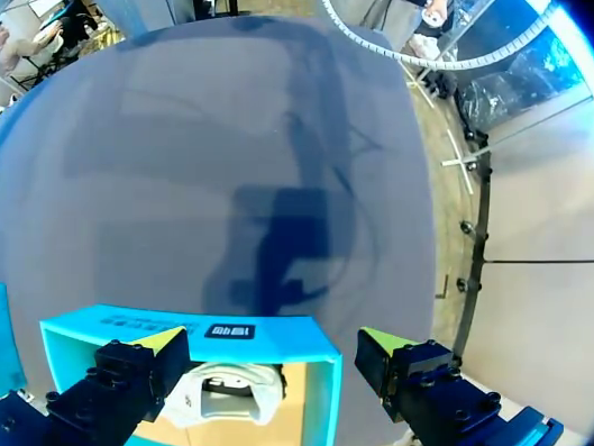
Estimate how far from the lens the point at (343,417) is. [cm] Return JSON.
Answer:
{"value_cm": 31.3}
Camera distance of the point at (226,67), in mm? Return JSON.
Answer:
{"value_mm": 370}
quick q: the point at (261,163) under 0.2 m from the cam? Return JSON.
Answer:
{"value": false}
